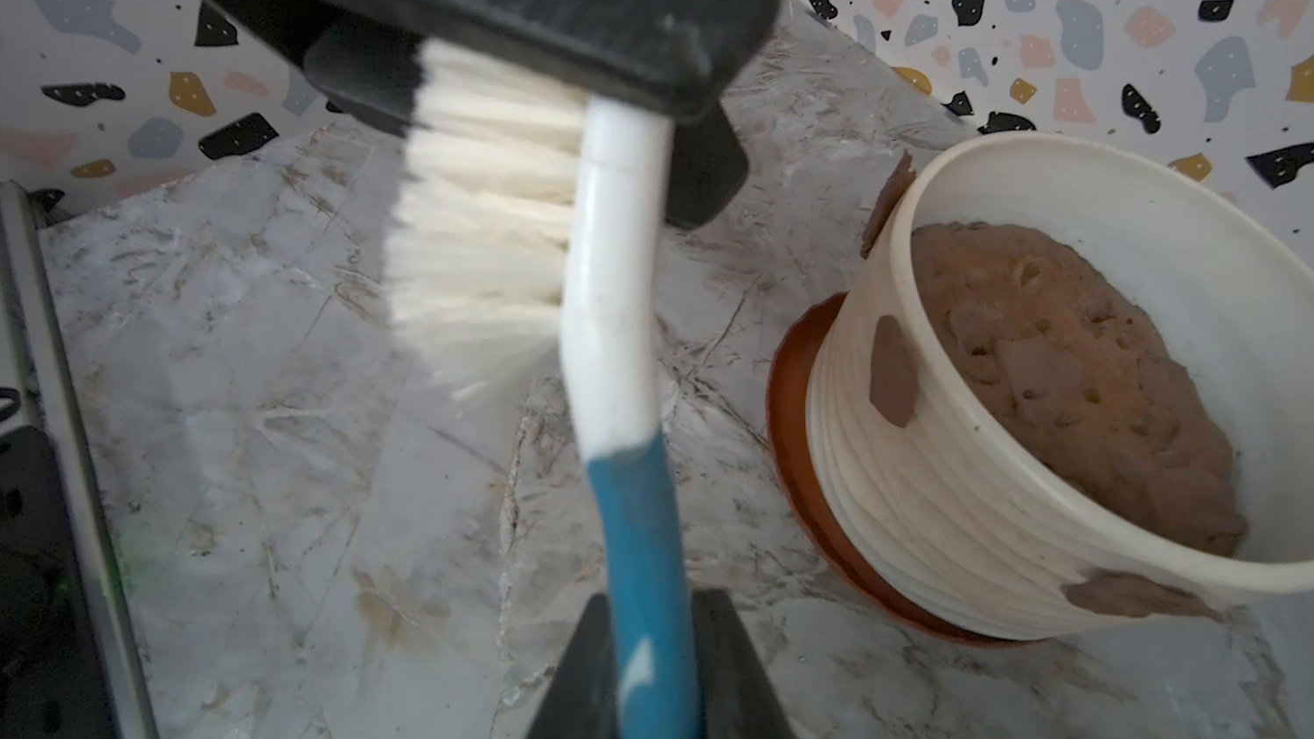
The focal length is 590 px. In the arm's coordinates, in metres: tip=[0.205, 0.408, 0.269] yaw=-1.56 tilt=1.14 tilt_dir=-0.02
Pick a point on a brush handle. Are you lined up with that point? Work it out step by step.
Brush handle: pixel (657, 694)
Going straight down, the gripper lands at: (663, 620)
Error right in the image ≈ -0.003 m
Error up in the image ≈ -0.012 m
Image right, in the arm's axes = (cos(yaw), sin(yaw)) = (cos(-1.56), sin(-1.56)) = (0.011, -1.000)
Image up, in the arm's axes = (-sin(yaw), cos(yaw)) = (1.000, 0.011)
Move = error right × image right + error up × image up = -0.003 × (0.011, -1.000) + (-0.012) × (1.000, 0.011) = (-0.012, 0.003) m
Goal = tip + move = (0.205, 0.408) + (-0.012, 0.003) = (0.193, 0.411) m
Length of the move = √((-0.012)² + 0.003²) = 0.012 m
Lined up (within 0.02 m)? 0.012 < 0.02, so yes
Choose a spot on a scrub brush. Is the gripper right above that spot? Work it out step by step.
Scrub brush: pixel (524, 235)
Going straight down, the gripper lands at: (663, 620)
Error right in the image ≈ -0.020 m
Error up in the image ≈ 0.026 m
Image right, in the arm's axes = (cos(yaw), sin(yaw)) = (cos(-1.56), sin(-1.56)) = (0.011, -1.000)
Image up, in the arm's axes = (-sin(yaw), cos(yaw)) = (1.000, 0.011)
Move = error right × image right + error up × image up = -0.020 × (0.011, -1.000) + 0.026 × (1.000, 0.011) = (0.026, 0.020) m
Goal = tip + move = (0.205, 0.408) + (0.026, 0.020) = (0.231, 0.428) m
Length of the move = √(0.026² + 0.020²) = 0.033 m
Lined up (within 0.02 m)? 0.033 ≥ 0.02, so no
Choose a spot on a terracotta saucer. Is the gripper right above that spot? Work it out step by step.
Terracotta saucer: pixel (791, 366)
Going straight down, the gripper lands at: (663, 620)
Error right in the image ≈ 0.100 m
Error up in the image ≈ 0.190 m
Image right, in the arm's axes = (cos(yaw), sin(yaw)) = (cos(-1.56), sin(-1.56)) = (0.011, -1.000)
Image up, in the arm's axes = (-sin(yaw), cos(yaw)) = (1.000, 0.011)
Move = error right × image right + error up × image up = 0.100 × (0.011, -1.000) + 0.190 × (1.000, 0.011) = (0.191, -0.098) m
Goal = tip + move = (0.205, 0.408) + (0.191, -0.098) = (0.396, 0.310) m
Length of the move = √(0.191² + (-0.098)²) = 0.215 m
Lined up (within 0.02 m)? 0.215 ≥ 0.02, so no
